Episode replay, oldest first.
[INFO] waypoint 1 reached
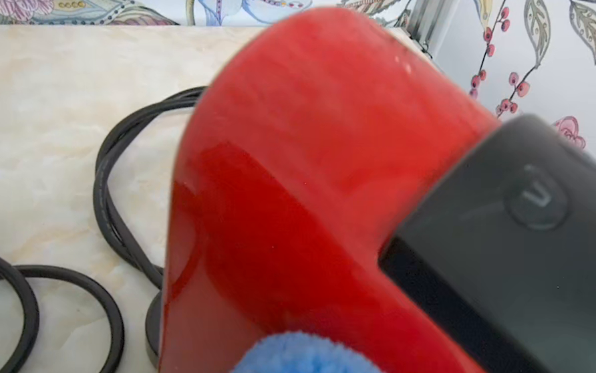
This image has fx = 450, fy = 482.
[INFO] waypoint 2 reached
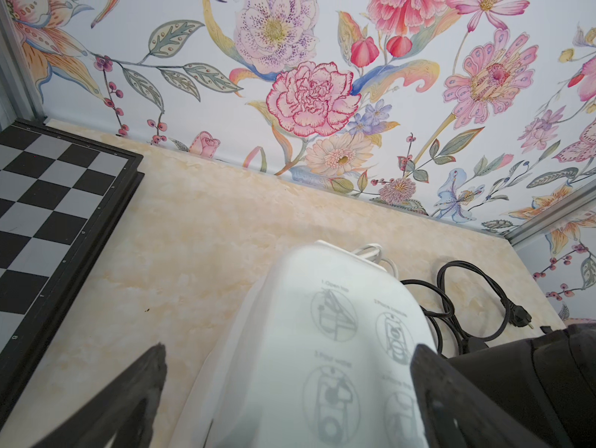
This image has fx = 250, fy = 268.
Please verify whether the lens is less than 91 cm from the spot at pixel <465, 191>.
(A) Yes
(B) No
A
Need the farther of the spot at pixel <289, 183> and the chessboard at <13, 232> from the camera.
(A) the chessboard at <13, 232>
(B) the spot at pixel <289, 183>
B
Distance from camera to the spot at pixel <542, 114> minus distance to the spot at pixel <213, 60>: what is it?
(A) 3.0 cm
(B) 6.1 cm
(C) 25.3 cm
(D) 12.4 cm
D
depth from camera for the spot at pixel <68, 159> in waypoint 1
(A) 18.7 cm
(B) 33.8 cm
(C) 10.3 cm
B
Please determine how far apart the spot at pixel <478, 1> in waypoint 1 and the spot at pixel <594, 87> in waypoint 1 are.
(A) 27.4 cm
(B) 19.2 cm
B
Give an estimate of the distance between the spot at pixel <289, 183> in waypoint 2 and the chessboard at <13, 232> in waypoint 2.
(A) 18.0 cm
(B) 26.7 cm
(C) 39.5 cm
C
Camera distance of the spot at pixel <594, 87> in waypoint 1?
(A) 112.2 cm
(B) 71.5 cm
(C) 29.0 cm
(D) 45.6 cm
D
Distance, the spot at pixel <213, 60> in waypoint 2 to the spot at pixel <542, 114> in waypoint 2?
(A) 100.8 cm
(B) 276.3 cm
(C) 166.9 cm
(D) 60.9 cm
D
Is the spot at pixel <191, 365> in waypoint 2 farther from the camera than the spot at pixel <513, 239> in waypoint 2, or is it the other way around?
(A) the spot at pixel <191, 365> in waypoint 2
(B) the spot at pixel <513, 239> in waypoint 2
B
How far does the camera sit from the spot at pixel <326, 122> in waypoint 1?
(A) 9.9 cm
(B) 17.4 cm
A
